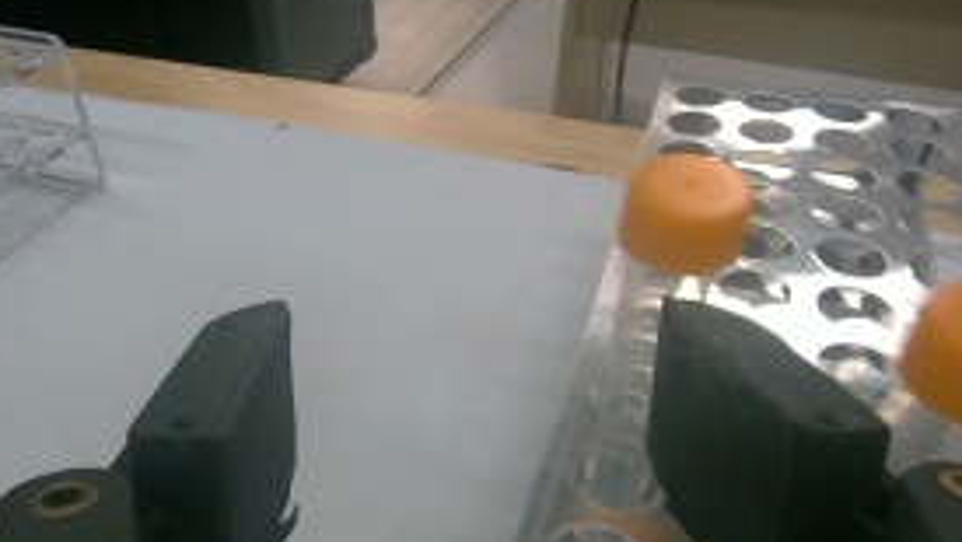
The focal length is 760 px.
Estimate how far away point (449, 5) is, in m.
2.583
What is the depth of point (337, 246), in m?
0.338
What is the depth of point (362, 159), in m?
0.393
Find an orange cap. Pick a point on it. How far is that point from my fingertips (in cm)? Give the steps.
Where the fingertips would meet: at (478, 425), depth ≈ 11.2 cm
Orange cap: at (690, 201), depth ≈ 12.3 cm
Ahead = object depth − fingertip depth = 12.3 − 11.2 = 1.1 cm
Right of the fingertips ≈ 3.5 cm
Down from the fingertips ≈ -3.6 cm
Straight-line distance = √(ahead² + right² + down²) = √(1.1² + 3.5² + (-3.6)²) = 5.1 cm
